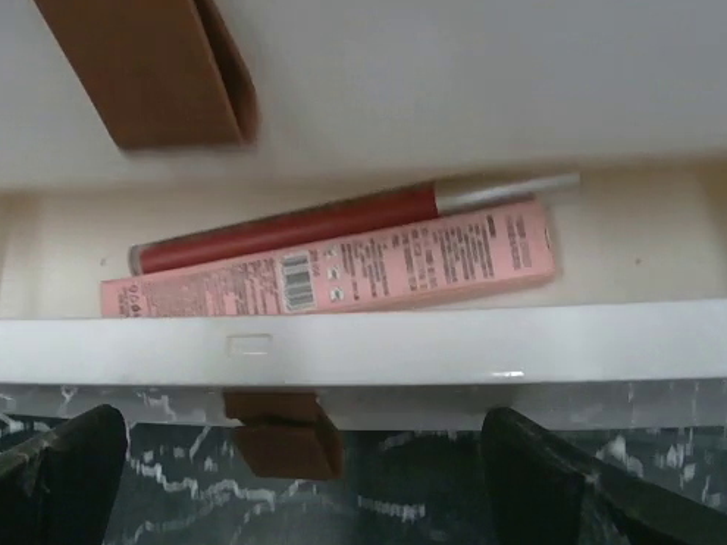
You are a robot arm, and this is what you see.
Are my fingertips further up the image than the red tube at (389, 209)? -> No.
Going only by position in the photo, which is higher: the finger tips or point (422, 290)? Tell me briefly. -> In the photo, point (422, 290) appears higher than the finger tips.
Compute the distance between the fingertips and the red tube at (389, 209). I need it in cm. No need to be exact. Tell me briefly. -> My estimate: 7cm.
